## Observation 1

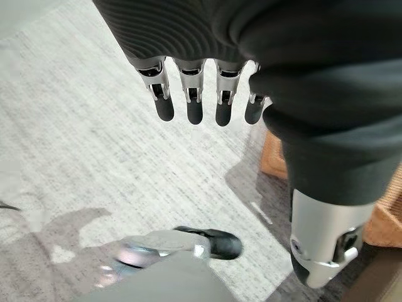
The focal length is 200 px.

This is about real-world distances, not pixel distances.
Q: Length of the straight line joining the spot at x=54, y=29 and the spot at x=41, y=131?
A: 38.5cm
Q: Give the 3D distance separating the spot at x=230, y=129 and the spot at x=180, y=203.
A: 27.0cm
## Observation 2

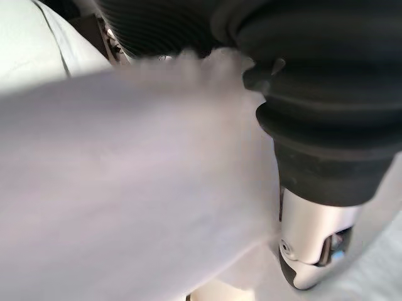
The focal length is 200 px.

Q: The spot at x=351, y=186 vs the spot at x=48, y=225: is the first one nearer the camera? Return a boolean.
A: true
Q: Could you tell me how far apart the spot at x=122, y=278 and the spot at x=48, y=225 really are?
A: 5.4cm
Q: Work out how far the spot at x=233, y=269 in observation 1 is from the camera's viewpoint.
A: 50.1cm
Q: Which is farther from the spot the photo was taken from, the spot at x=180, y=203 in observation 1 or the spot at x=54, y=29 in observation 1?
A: the spot at x=54, y=29 in observation 1
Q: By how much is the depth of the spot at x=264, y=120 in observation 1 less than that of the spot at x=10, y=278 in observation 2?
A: 3.4cm
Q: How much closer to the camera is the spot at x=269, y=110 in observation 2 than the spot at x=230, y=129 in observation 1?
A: 53.6cm
